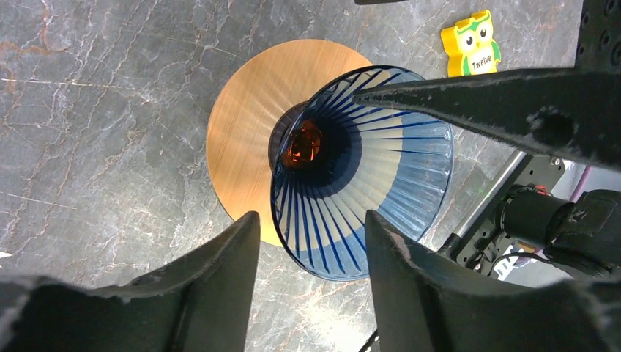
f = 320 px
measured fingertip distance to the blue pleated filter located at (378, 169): 58mm
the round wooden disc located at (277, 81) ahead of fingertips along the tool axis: 63mm
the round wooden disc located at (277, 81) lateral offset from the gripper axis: left by 18mm
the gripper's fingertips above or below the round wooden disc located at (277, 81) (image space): below
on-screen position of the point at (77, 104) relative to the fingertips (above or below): above
